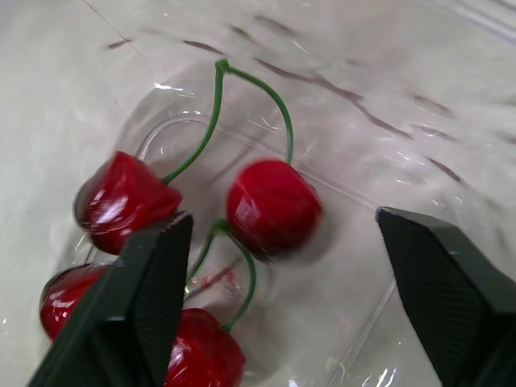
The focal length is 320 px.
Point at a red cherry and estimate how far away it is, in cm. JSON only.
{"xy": [124, 197], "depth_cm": 9.3}
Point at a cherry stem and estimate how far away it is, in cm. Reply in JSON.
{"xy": [219, 68], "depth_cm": 11.8}
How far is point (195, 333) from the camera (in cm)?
10.0
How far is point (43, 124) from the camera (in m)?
0.13
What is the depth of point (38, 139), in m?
0.13
